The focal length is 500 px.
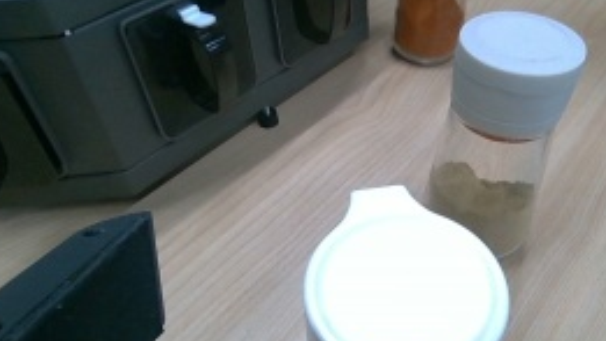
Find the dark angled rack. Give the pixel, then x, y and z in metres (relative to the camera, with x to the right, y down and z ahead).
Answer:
(66, 47), at (-0.123, -0.064, 0.277)

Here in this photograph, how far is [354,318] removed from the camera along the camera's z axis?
156 millimetres

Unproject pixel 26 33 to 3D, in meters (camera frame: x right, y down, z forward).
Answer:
(-0.142, -0.070, 0.275)

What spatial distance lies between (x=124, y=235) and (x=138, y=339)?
0.059ft

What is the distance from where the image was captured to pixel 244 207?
1.178 ft

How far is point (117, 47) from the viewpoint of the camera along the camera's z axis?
29.7cm

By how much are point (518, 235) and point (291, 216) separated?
150 millimetres

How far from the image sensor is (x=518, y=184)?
0.863 feet

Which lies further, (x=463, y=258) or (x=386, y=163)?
(x=386, y=163)

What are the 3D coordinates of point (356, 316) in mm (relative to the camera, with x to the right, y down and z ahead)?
(17, 46, 156)

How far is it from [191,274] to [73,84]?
12.9 centimetres

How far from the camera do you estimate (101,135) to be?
0.31 m

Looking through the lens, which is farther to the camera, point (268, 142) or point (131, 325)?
point (268, 142)

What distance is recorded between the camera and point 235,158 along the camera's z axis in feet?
1.31

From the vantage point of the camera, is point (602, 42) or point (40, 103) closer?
point (40, 103)

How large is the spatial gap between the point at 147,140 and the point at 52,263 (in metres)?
0.26

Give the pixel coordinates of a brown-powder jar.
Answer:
[498, 128]

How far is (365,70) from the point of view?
0.48 metres

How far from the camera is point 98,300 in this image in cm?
7.4
